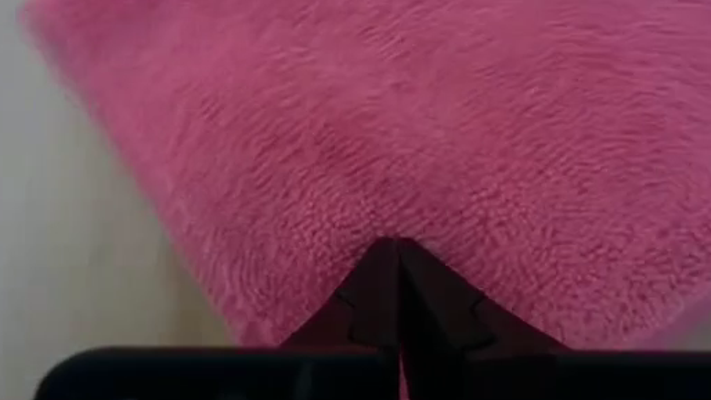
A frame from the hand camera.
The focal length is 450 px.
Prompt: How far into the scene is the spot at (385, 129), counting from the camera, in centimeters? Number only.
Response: 10.9

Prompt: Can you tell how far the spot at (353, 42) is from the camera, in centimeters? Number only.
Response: 11.1

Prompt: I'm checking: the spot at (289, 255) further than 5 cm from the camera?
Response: Yes

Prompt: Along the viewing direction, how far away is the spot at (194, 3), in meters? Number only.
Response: 0.114

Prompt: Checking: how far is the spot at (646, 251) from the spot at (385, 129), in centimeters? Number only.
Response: 6.7

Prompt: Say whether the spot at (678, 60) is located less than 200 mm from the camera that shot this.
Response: Yes

